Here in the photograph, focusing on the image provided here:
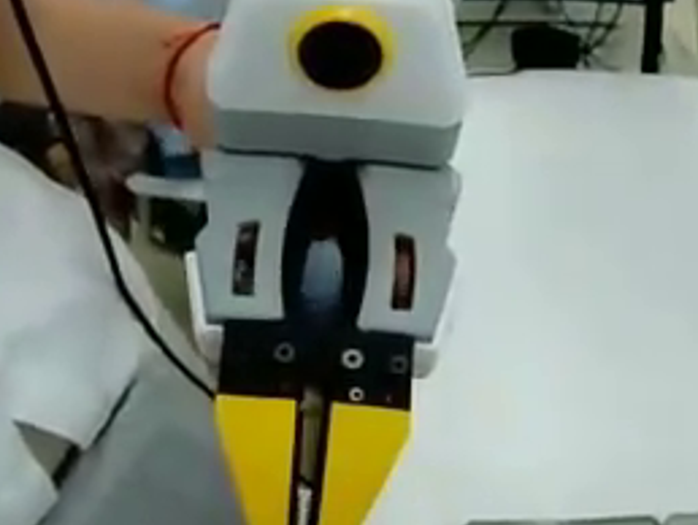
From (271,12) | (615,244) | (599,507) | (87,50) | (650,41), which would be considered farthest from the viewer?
(650,41)

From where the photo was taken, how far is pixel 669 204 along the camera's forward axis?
1.658 ft

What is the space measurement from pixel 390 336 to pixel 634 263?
0.381 m

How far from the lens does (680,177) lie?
0.534 meters

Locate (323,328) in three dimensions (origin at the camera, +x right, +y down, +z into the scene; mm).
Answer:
(-7, 18, 157)

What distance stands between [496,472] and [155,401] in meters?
0.217

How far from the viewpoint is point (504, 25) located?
94.40 inches

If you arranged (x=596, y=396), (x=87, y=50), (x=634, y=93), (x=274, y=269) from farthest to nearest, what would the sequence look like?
(x=634, y=93), (x=596, y=396), (x=87, y=50), (x=274, y=269)

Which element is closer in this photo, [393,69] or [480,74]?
[393,69]

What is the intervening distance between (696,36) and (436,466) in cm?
321.2

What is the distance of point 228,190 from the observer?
0.172 meters

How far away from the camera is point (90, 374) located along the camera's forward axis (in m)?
0.221

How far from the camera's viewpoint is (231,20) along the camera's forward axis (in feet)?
0.473

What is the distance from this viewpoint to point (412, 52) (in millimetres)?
145

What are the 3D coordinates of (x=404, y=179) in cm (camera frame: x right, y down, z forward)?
(1.8, -2.6, 18.0)

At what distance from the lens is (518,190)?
1.790ft

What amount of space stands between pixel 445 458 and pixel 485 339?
0.104 metres

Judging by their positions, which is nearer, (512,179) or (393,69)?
(393,69)

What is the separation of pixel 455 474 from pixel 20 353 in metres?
0.269

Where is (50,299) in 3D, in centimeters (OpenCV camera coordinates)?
(-12.0, 1.3, 20.9)

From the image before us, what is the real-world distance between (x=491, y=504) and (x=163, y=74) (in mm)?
305

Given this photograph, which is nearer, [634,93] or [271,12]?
[271,12]

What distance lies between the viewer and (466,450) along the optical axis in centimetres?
35.6
